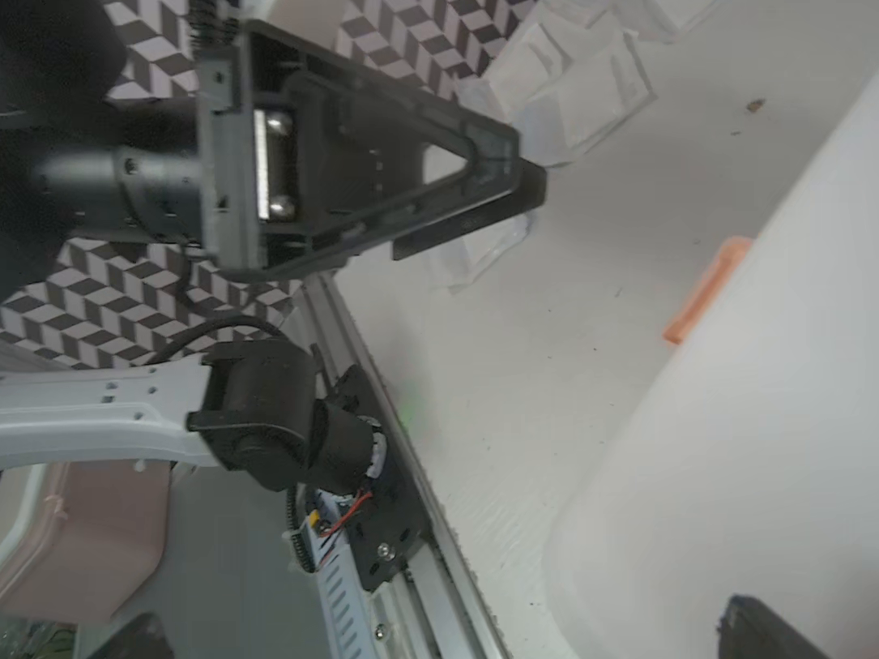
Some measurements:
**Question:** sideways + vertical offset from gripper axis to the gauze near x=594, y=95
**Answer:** Move the gripper 15.2 cm right and 4.6 cm up.

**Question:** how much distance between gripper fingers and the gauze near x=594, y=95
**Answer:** Estimated at 44.2 cm.

